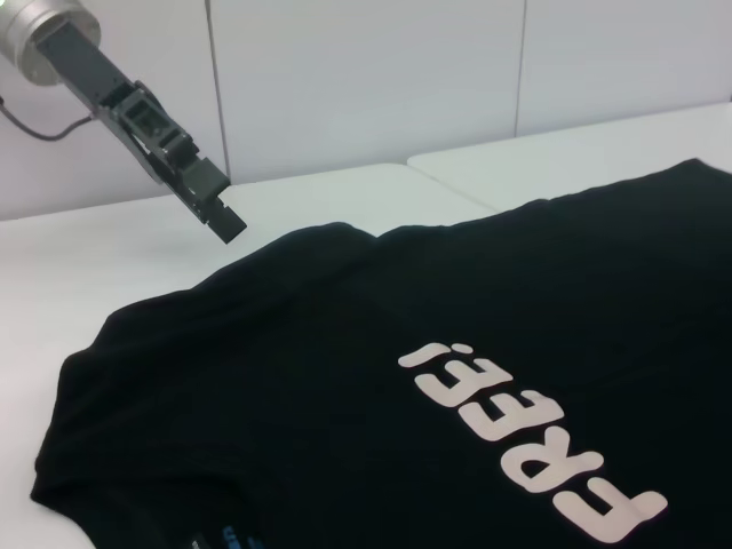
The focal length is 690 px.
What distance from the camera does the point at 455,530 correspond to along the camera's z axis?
30.6 centimetres

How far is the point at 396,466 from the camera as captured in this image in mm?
345

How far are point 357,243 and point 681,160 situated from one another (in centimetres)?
45.2

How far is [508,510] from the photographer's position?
1.038 feet

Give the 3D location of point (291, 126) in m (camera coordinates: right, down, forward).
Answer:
(-0.092, -0.169, 0.781)

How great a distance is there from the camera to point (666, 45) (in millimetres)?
967

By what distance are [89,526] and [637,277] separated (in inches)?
16.20

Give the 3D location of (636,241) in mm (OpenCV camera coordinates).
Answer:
(225, -30, 597)

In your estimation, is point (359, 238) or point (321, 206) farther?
point (321, 206)

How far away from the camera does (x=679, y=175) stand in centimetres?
75.2

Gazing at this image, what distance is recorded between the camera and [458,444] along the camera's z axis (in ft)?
1.178

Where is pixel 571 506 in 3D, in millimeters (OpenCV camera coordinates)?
(90, 105, 318)

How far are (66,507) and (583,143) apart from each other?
2.462ft

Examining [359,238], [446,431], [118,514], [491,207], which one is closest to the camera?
[118,514]

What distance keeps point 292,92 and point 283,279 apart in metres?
0.319

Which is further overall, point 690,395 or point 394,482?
point 690,395

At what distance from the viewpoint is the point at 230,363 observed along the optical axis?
1.413ft

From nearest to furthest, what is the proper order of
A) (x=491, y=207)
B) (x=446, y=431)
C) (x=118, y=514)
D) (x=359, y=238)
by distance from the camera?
1. (x=118, y=514)
2. (x=446, y=431)
3. (x=359, y=238)
4. (x=491, y=207)

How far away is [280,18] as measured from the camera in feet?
2.392

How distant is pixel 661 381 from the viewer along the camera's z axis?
1.340 ft

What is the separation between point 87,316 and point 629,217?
1.556 feet

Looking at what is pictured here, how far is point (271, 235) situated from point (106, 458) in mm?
311

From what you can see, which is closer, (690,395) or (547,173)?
(690,395)
